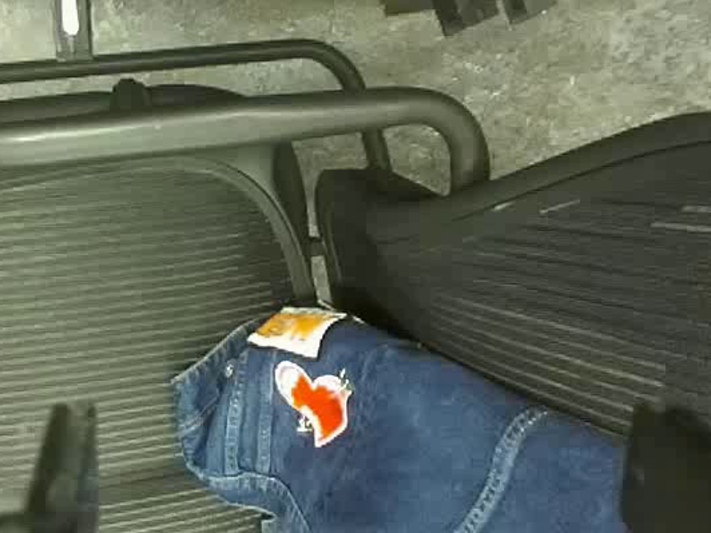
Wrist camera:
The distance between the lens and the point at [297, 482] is 87.0 centimetres.
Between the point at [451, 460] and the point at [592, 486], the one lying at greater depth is the point at [451, 460].
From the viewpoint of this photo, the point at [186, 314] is 91.6 centimetres away.
